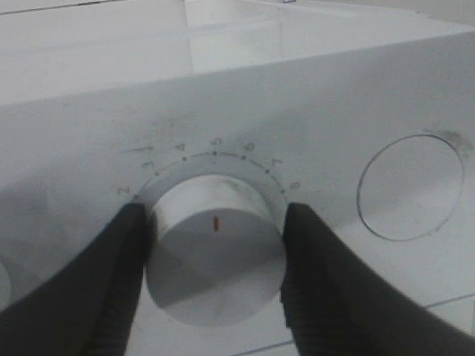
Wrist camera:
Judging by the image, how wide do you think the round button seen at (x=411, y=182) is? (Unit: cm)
3.2 cm.
